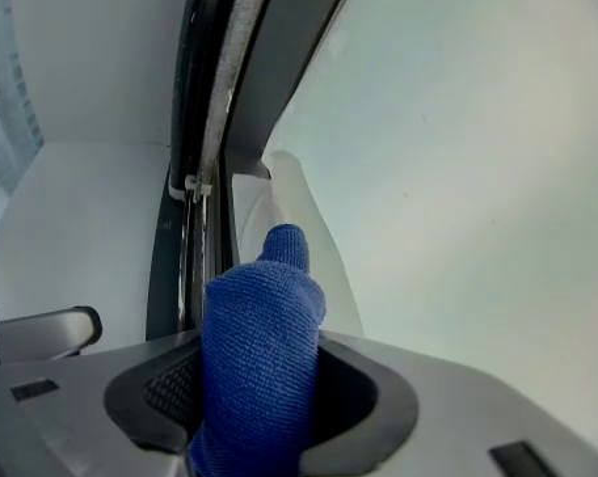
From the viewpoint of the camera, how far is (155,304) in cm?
14.0

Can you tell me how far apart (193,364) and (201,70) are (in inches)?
6.57

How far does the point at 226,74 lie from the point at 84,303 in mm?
242

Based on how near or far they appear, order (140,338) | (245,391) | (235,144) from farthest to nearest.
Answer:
(235,144) > (140,338) > (245,391)

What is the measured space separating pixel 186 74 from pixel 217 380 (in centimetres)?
17.5

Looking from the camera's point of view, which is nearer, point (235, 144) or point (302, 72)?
point (302, 72)

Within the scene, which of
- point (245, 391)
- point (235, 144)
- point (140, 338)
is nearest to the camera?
point (245, 391)

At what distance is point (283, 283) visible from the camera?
8.4 cm

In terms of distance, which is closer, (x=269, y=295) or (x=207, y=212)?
(x=269, y=295)

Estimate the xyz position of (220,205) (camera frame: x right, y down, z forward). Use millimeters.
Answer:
(-71, -31, 170)

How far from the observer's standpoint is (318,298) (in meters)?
0.096

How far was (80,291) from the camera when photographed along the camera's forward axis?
126 mm

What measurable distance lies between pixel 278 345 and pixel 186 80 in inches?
6.41

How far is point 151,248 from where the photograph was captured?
0.192 metres

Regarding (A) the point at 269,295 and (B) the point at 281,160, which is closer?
(A) the point at 269,295

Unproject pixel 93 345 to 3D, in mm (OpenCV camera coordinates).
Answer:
(-195, 112, 119)

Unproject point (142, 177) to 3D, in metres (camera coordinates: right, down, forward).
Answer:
(-0.223, -0.089, 0.223)

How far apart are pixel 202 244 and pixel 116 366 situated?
0.113 meters

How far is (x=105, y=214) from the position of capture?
6.83 inches

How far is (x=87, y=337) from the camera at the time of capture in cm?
6.8

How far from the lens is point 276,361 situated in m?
0.072

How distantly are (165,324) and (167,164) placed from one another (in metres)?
0.245

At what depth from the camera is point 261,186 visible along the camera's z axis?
20.1 centimetres
